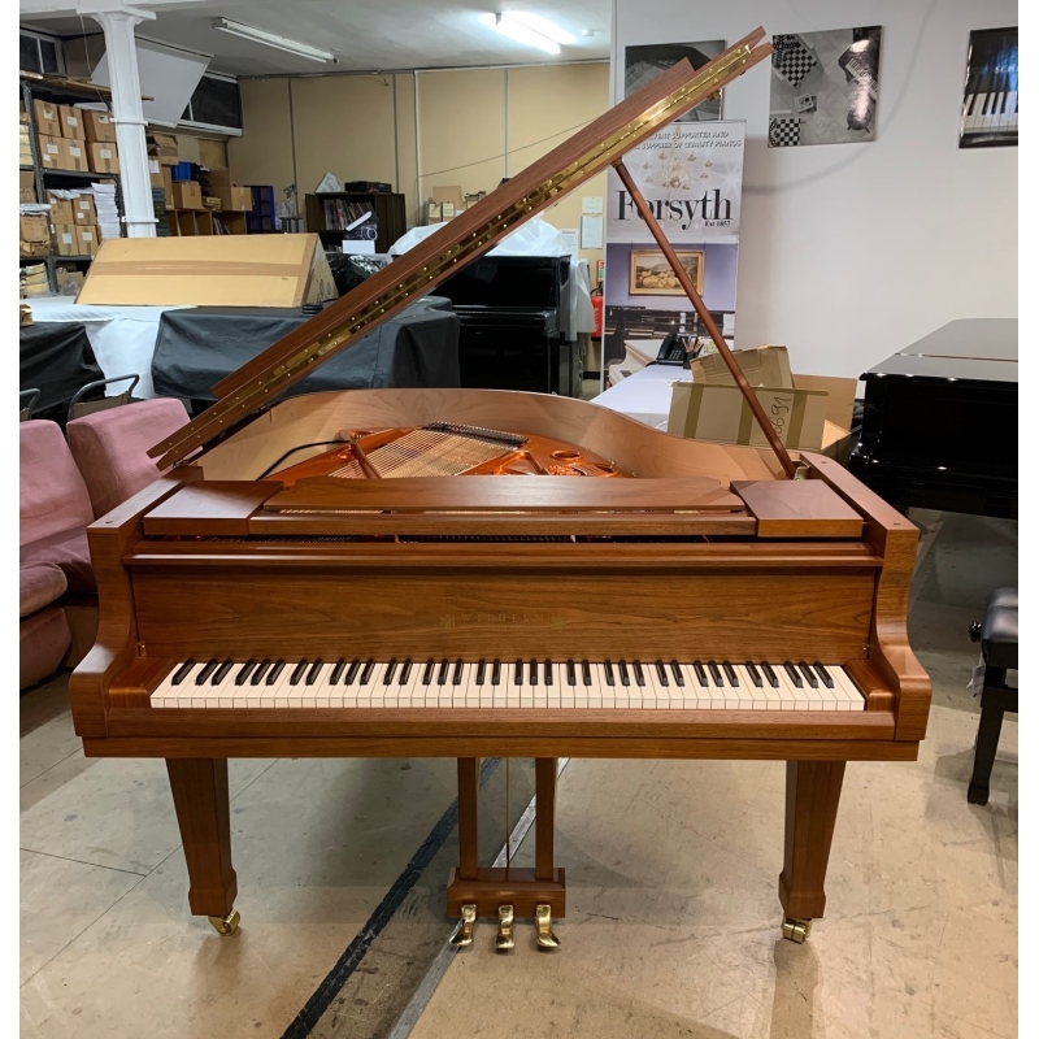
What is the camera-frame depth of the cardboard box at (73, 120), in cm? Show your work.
Edge pixels: (69, 105), (73, 139)
Actual size across the line of sight ≈ 27.6 cm
Size in pixels = √((73 − 69)² + (139 − 105)²) = 34 px
Focal length ≈ 860 px
Distance from the camera = focal length × actual size ÷ size in pixels = 860 × 27.6 ÷ 34 = 698.1 cm
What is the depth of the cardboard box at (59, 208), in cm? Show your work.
Edge pixels: (61, 191), (61, 225)
Actual size across the line of sight ≈ 26.6 cm
Size in pixels = 225 − 191 = 34 px
Distance from the camera = focal length × actual size ÷ size in pixels = 860 × 26.6 ÷ 34 = 672.8 cm
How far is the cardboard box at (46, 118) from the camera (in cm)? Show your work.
Edge pixels: (44, 101), (48, 135)
Actual size across the line of sight ≈ 27.3 cm
Size in pixels = √((48 − 44)² + (135 − 101)²) = 34 px
Distance from the camera = focal length × actual size ÷ size in pixels = 860 × 27.3 ÷ 34 = 690.5 cm
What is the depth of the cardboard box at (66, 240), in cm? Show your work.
Edge pixels: (56, 253), (85, 253)
Actual size across the line of sight ≈ 23.5 cm
Size in pixels = 85 − 56 = 29 px
Distance from the camera = focal length × actual size ÷ size in pixels = 860 × 23.5 ÷ 29 = 696.9 cm
